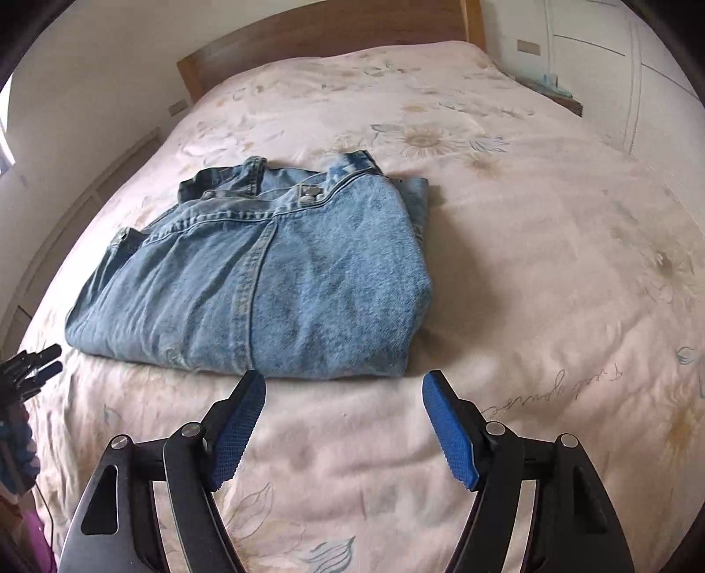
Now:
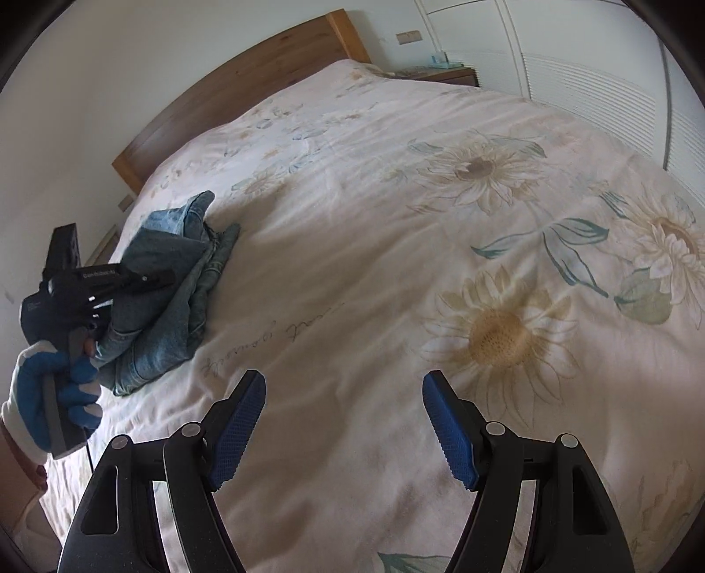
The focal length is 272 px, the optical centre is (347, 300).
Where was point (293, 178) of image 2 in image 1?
[489, 161]
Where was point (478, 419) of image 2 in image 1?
on the gripper
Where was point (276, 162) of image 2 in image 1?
[435, 124]
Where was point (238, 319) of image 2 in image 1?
[503, 350]
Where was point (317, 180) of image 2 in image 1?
[533, 185]
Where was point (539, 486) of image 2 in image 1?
on the gripper
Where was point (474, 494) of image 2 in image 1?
on the gripper
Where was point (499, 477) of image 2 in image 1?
on the gripper
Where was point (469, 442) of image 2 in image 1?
on the gripper
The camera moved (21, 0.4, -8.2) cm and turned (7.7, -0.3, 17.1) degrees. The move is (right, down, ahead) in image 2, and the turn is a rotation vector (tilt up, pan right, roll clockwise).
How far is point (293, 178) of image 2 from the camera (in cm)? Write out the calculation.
Same point in image 1: (489, 161)
Lens distortion: too large to triangulate
Depth by eye ≈ 38.2 cm
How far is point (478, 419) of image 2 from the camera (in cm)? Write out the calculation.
Same point in image 1: it moves with the camera, so can't triangulate
Depth by eye ≈ 7.7 cm
